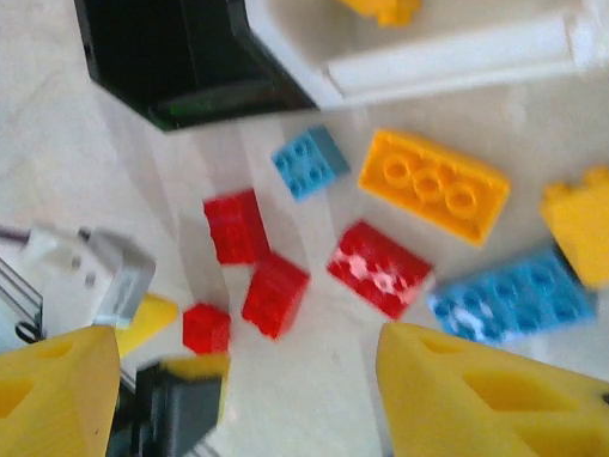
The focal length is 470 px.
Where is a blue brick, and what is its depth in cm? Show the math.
Location: (529, 294)
Edge pixels: (442, 325), (577, 280)
Size in the image = sqrt((577 - 442)^2 + (325 - 280)^2) = 142 px
True size ≈ 6.3 cm
Depth = focal length * true size / size in the image = 470 * 6.3 / 142 = 20.9 cm
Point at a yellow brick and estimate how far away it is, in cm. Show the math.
Location: (444, 187)
Edge pixels: (370, 150), (497, 213)
Size in the image = sqrt((497 - 370)^2 + (213 - 150)^2) = 142 px
True size ≈ 6.3 cm
Depth = focal length * true size / size in the image = 470 * 6.3 / 142 = 20.9 cm
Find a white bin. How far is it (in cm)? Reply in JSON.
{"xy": [479, 32], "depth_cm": 17.5}
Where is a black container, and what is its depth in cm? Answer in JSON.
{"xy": [170, 43], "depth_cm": 30.9}
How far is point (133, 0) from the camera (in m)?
0.29
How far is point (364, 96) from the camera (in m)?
0.22
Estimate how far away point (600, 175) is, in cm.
18.6
